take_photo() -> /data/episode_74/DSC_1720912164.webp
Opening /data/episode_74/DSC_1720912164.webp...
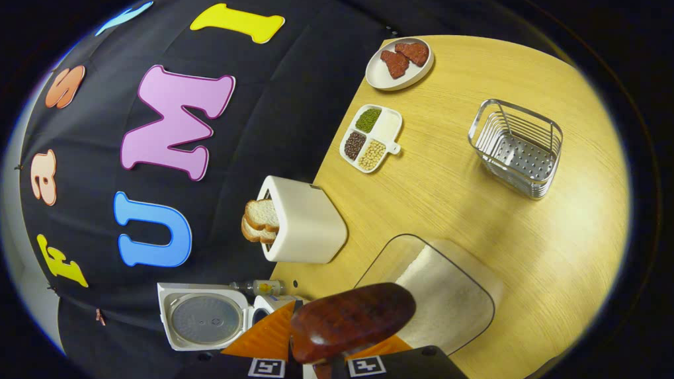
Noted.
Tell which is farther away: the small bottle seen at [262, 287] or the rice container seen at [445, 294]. The small bottle
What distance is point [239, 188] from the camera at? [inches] Approx. 23.8 inches
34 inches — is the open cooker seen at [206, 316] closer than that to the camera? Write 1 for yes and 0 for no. 1
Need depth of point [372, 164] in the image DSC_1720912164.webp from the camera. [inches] Approx. 16.7 inches
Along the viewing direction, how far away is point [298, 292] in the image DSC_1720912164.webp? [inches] Approx. 21.9 inches
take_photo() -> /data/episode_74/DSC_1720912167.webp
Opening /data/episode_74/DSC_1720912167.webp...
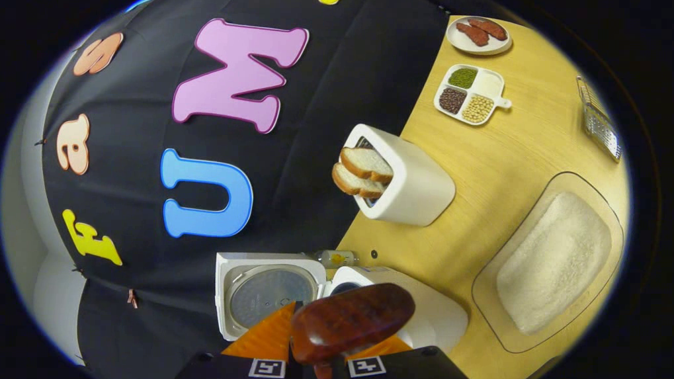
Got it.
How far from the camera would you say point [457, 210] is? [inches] Approx. 14.2 inches
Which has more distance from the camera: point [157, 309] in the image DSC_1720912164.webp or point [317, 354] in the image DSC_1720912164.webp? Point [157, 309] in the image DSC_1720912164.webp
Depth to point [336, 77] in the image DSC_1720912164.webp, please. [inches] Approx. 23.9 inches
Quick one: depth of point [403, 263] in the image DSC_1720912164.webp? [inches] Approx. 12.5 inches
